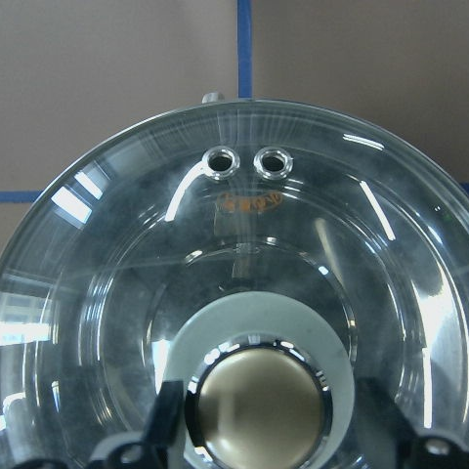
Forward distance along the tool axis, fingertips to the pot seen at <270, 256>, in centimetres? 6 centimetres
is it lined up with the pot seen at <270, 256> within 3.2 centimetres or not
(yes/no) No
